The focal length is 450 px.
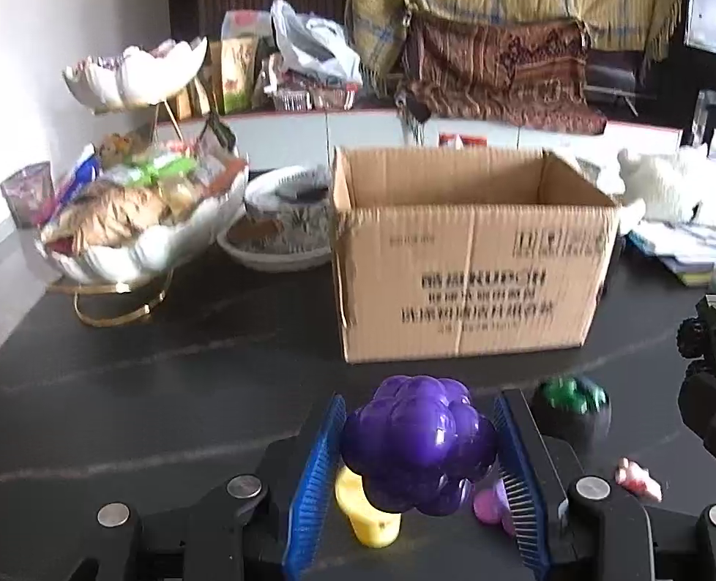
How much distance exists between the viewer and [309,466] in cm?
9.1

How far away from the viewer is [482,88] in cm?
150.8

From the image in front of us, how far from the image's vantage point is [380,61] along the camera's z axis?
4.865 feet

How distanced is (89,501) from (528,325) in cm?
40.7

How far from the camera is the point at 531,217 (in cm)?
31.9

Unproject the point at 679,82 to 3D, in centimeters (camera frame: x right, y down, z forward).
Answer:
(119.0, -80.4, 126.0)

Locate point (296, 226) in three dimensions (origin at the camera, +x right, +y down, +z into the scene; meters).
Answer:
(-0.074, -0.076, 0.532)

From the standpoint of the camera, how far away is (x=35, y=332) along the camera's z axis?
0.466m

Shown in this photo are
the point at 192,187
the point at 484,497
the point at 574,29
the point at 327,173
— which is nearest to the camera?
the point at 484,497

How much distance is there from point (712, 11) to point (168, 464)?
209.6 centimetres

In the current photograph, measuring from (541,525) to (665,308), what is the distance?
492 mm

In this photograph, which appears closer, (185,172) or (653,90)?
(185,172)

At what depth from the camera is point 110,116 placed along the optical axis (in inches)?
104.70

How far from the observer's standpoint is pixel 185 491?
30.1 cm

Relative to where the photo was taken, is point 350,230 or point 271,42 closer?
point 350,230

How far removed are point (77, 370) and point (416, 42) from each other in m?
1.485

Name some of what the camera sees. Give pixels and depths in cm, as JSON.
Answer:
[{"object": "black-green ball", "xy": [571, 407], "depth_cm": 27.5}, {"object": "black table", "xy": [124, 421], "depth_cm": 35.6}, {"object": "open cardboard box", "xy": [468, 253], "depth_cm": 33.8}, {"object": "bowl", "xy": [285, 231], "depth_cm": 53.5}, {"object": "white tiered snack stand", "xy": [139, 216], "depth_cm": 41.3}]

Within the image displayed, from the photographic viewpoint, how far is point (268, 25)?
1.497m
